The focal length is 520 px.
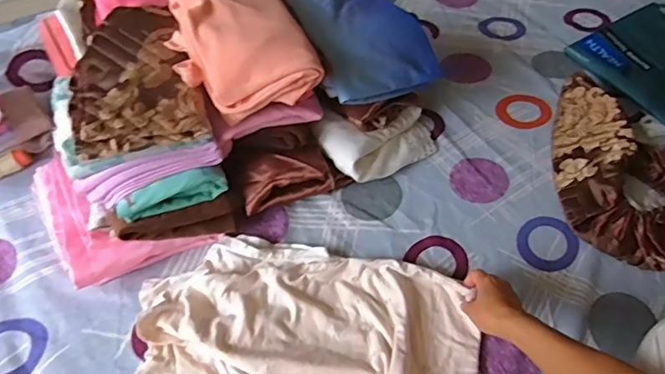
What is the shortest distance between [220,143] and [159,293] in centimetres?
20.8

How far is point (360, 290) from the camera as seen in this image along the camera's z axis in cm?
67.6

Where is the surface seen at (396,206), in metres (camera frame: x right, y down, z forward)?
(0.098, 0.030, 0.766)

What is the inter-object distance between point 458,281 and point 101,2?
0.67 meters

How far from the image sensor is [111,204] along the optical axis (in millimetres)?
688

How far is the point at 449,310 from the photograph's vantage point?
2.123ft

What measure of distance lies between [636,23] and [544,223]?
51.4 cm

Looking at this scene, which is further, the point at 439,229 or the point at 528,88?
the point at 528,88

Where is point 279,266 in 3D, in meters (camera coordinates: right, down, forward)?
(-0.066, 0.106, 0.704)

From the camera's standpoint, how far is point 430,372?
60.3 cm

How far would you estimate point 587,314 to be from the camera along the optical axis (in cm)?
62.3

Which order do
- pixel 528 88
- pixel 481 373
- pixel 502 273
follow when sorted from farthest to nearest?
pixel 528 88
pixel 502 273
pixel 481 373

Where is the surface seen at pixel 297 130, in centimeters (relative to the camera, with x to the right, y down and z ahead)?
(-4.5, -7.9, 74.4)

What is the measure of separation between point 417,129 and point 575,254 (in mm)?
317

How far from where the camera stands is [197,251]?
742 mm

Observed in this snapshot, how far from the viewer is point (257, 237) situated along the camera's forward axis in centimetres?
72.8

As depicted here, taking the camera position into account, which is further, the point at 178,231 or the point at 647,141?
the point at 647,141

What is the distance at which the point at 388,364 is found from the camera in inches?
23.74

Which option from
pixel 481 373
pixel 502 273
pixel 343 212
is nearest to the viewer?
pixel 481 373

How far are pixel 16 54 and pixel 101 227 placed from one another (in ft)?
1.53

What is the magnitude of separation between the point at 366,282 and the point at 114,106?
1.209ft

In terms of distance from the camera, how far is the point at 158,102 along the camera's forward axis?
2.152 feet

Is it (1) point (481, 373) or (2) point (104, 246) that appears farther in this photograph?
(2) point (104, 246)
